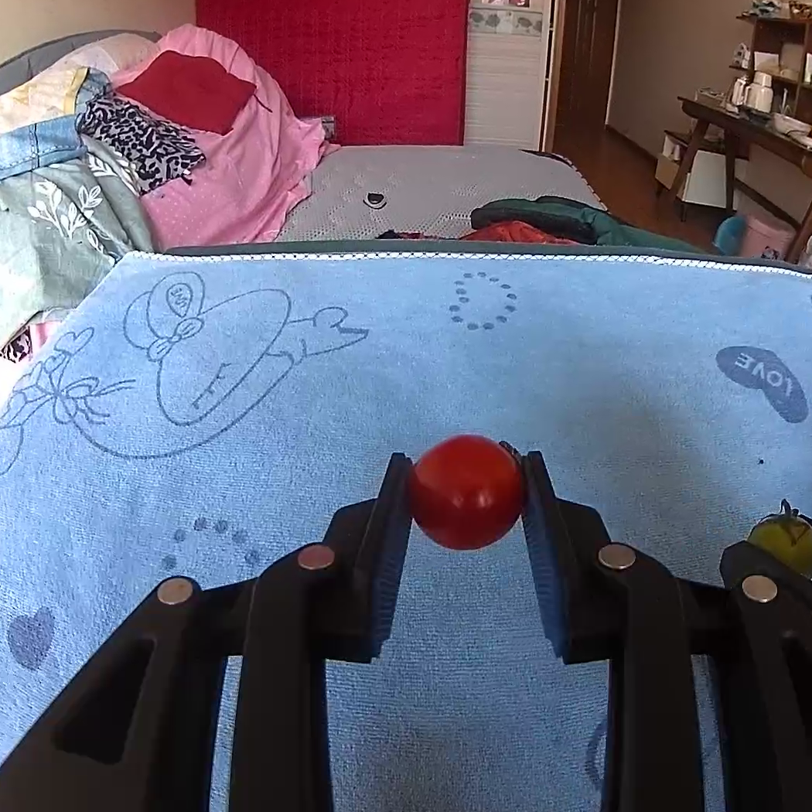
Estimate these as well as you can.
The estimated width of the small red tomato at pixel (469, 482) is 2.8 cm.
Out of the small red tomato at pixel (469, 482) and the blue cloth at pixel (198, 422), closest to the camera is the small red tomato.
